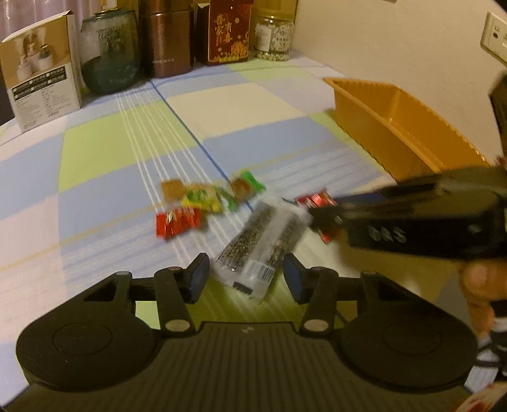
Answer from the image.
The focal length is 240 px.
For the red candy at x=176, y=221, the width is 0.02 meters.
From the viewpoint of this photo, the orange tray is 0.20 meters away.
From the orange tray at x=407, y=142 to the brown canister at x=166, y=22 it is 0.43 meters.
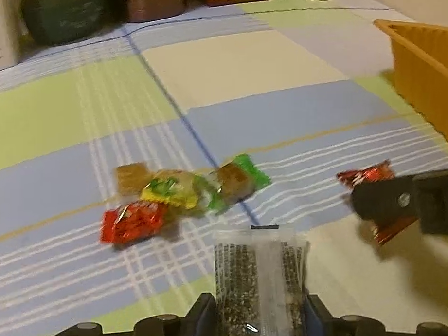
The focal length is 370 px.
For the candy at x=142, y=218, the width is 0.02 meters.
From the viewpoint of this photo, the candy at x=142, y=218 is 0.19 meters away.
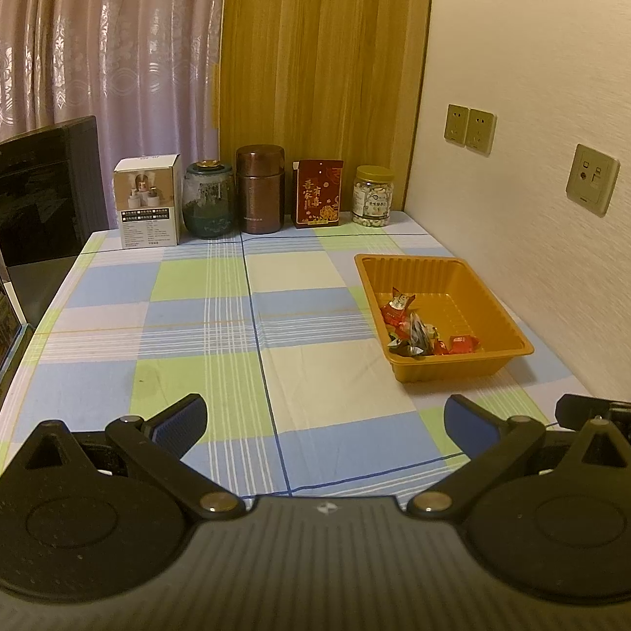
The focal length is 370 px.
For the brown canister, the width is 0.11 meters.
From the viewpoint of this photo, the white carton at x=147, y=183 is 0.65 meters away.
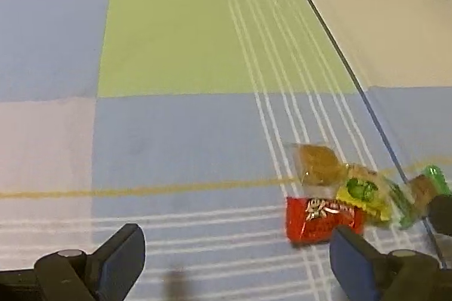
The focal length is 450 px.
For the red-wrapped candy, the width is 0.02 meters.
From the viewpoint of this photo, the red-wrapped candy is 0.21 meters away.
